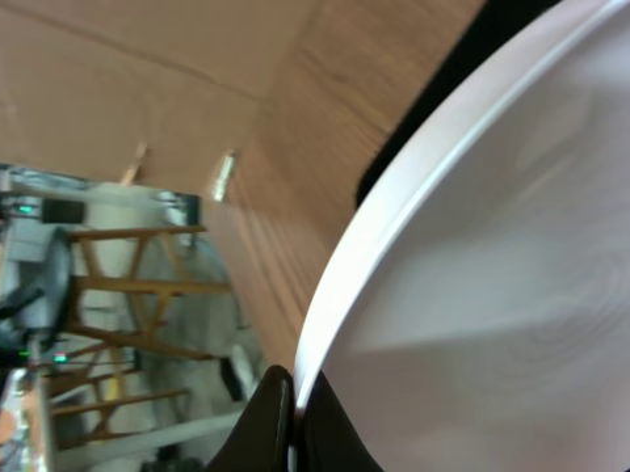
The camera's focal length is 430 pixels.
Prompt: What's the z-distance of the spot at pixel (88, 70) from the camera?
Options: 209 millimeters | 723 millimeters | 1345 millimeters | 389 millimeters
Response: 389 millimeters

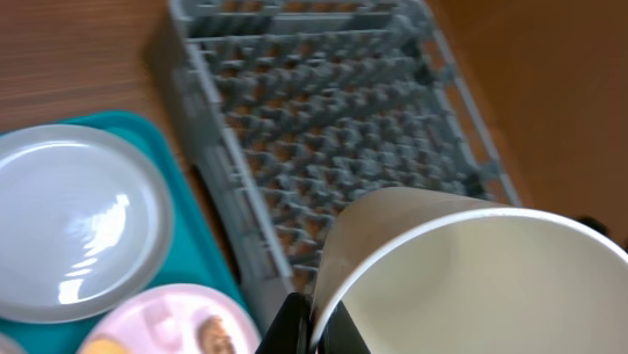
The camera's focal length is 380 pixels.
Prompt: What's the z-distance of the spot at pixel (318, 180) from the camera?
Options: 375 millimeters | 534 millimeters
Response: 534 millimeters

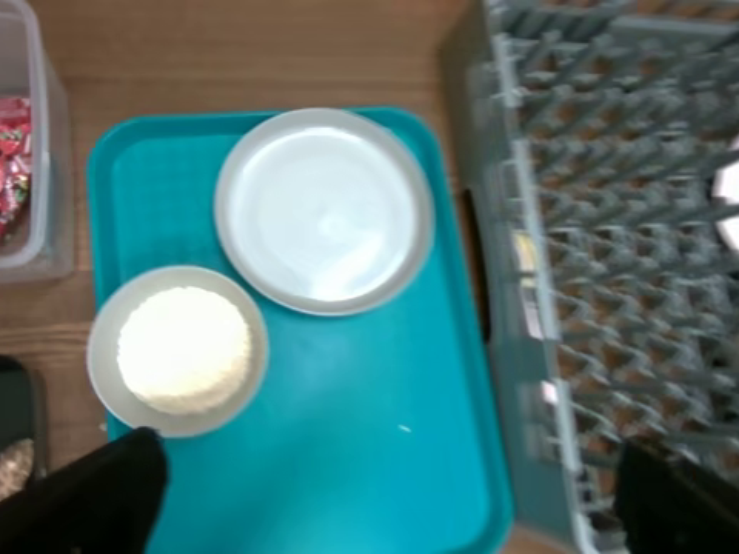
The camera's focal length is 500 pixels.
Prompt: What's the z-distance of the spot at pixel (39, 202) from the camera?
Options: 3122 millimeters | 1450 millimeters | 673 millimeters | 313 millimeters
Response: 313 millimeters

